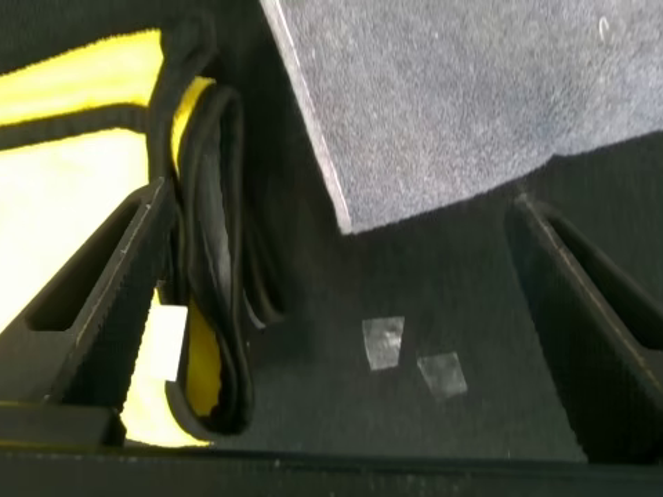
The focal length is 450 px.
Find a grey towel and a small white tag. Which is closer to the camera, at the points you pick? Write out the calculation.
Grey towel: at (453, 89), depth ≈ 18.6 cm
Small white tag: at (165, 323), depth ≈ 14.8 cm
Comparison: 14.8 < 18.6
Answer: small white tag
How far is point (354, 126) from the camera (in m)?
0.190
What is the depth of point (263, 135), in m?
0.202
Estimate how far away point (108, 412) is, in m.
0.062
